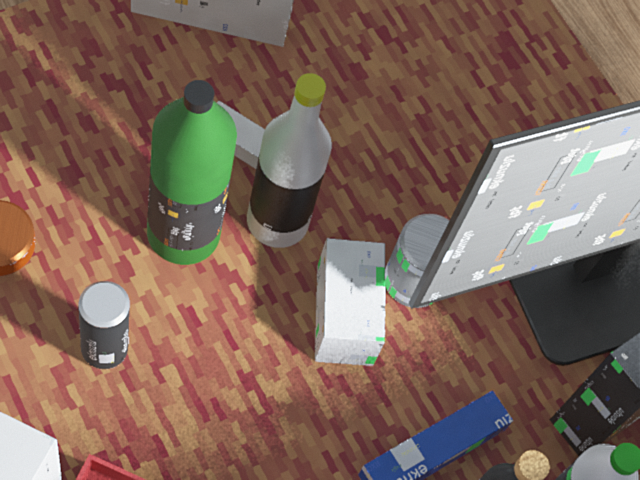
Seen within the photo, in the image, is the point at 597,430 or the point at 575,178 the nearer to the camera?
the point at 575,178

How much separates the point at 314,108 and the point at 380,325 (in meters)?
0.272

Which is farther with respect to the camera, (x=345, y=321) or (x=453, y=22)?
(x=453, y=22)

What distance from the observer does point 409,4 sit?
1.797 metres

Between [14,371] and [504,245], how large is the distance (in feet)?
1.845

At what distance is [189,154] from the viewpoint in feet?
4.479

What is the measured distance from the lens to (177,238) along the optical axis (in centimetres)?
152.1

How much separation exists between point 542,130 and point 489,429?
46.4cm

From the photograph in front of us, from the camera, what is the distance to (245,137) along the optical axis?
163.7cm

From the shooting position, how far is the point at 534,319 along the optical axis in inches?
63.18

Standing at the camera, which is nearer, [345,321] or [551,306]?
[345,321]

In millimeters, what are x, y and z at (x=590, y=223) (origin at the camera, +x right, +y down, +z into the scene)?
(285, -17, 1414)

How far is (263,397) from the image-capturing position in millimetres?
1525

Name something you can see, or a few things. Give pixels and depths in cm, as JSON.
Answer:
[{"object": "can", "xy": [104, 324], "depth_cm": 139.5}]

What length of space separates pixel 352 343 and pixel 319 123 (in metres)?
0.254

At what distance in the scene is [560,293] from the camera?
1.625m

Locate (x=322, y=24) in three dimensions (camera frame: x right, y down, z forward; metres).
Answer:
(0.003, -0.283, 1.762)

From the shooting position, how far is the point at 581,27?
2763 millimetres
